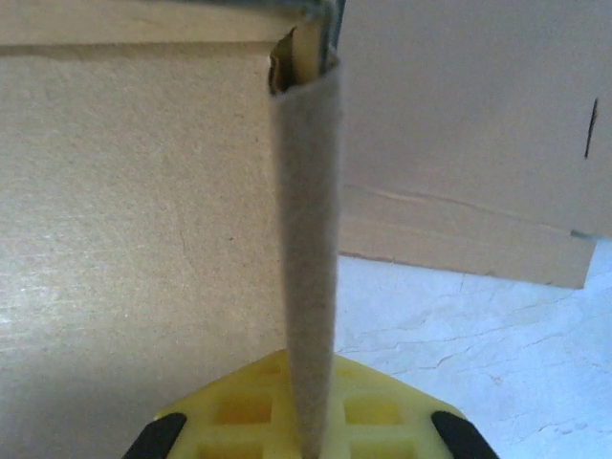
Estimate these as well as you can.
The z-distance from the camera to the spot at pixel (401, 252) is 20 cm.
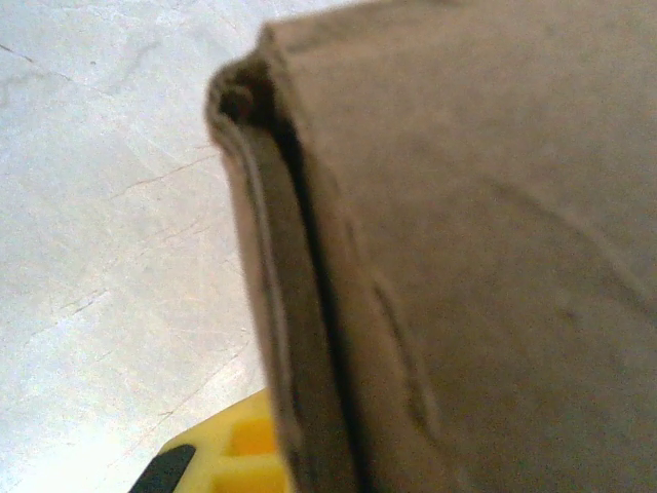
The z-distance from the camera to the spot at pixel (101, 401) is 20 cm.
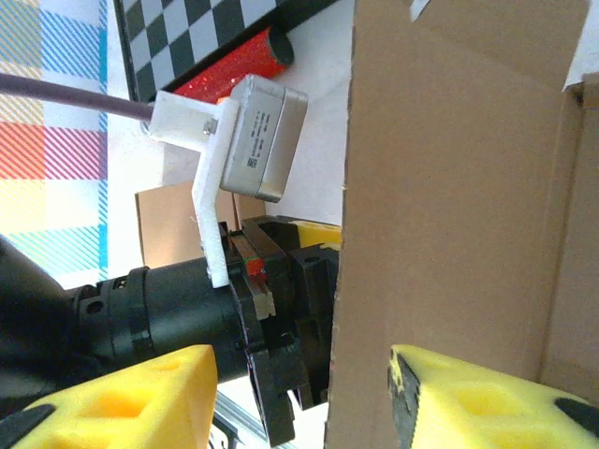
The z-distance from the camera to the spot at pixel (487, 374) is 7 cm.
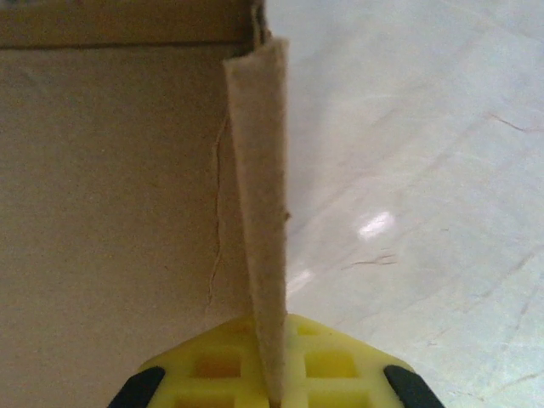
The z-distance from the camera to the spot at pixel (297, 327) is 8 cm.
